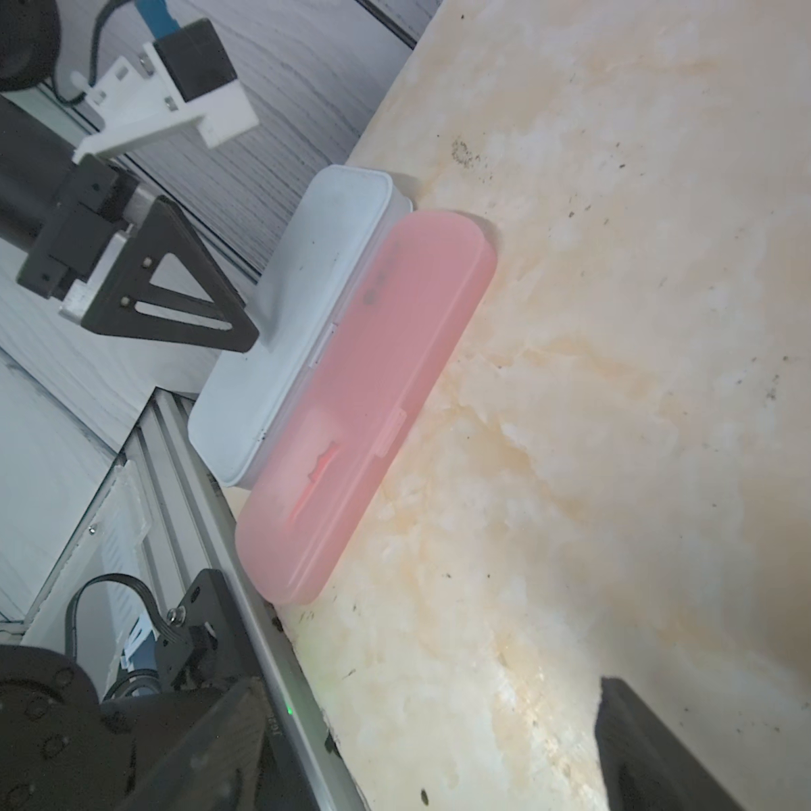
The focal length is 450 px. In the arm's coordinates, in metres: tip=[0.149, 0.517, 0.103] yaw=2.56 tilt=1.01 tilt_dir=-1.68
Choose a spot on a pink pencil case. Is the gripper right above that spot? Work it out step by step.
Pink pencil case: pixel (368, 393)
Going straight down, the gripper lands at: (577, 658)
Error right in the picture ≈ -0.090 m
Error up in the picture ≈ 0.112 m
Picture right, in the arm's axes = (cos(yaw), sin(yaw)) = (cos(2.56), sin(2.56)) = (-0.836, 0.549)
Picture up, in the arm's axes = (-sin(yaw), cos(yaw)) = (-0.549, -0.836)
Move = error right × picture right + error up × picture up = -0.090 × (-0.836, 0.549) + 0.112 × (-0.549, -0.836) = (0.014, -0.143) m
Target = tip + move = (0.149, 0.517) + (0.014, -0.143) = (0.163, 0.374) m
Length of the move = √(0.014² + (-0.143)²) = 0.144 m
Lined up (within 0.02 m)? 0.144 ≥ 0.02, so no
